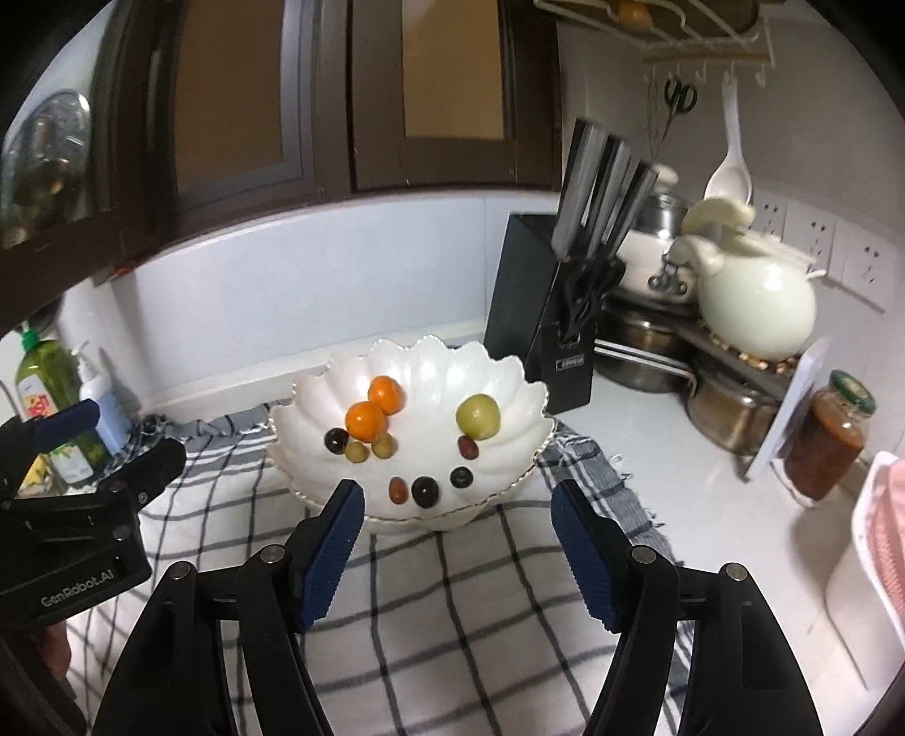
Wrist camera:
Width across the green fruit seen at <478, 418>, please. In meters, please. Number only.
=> 0.047
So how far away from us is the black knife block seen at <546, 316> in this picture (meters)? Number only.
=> 0.355
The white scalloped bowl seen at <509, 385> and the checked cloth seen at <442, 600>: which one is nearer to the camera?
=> checked cloth
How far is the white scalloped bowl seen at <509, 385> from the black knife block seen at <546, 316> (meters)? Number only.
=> 0.090
